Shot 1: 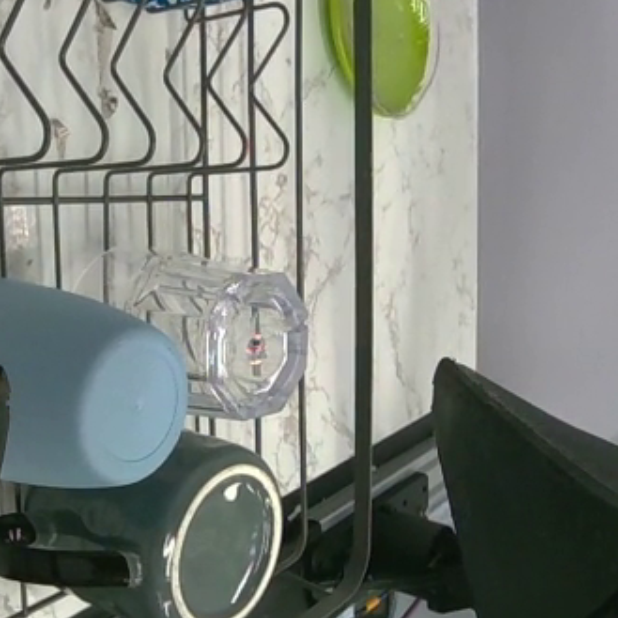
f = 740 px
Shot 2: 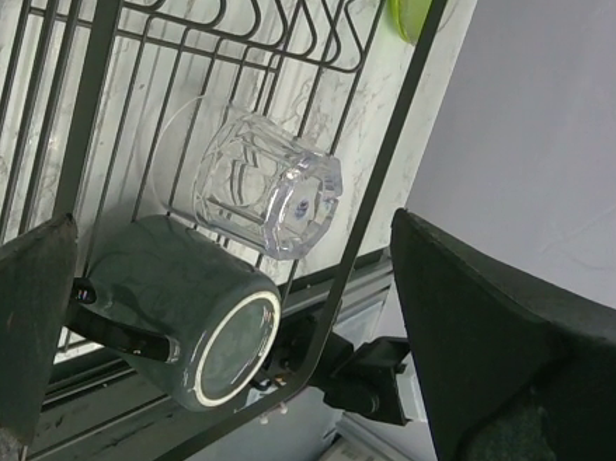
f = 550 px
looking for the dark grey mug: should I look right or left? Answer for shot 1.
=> Left
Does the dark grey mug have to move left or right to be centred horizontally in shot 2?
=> Right
